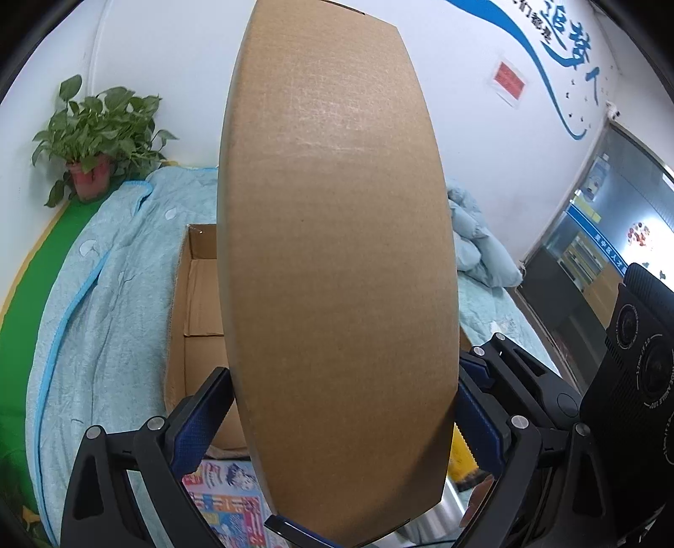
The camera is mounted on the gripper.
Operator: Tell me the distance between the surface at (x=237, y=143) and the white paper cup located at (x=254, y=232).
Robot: This photo doesn't show any white paper cup.
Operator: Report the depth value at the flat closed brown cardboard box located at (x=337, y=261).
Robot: 7.7 centimeters
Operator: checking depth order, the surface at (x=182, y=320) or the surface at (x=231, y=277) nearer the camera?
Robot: the surface at (x=231, y=277)
